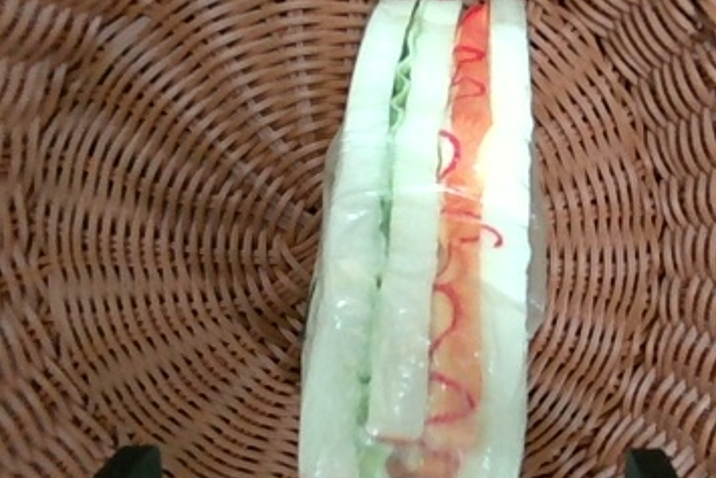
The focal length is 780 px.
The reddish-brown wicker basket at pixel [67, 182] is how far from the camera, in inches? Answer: 10.3
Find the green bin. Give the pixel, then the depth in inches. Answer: Can't see any green bin
